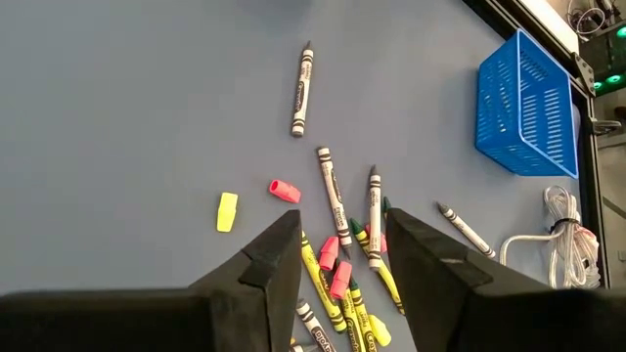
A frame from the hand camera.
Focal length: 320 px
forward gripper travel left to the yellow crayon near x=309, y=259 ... 93 mm
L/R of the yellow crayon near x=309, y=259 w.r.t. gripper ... Left
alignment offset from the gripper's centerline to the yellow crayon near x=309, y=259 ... Left 13 mm, down 77 mm
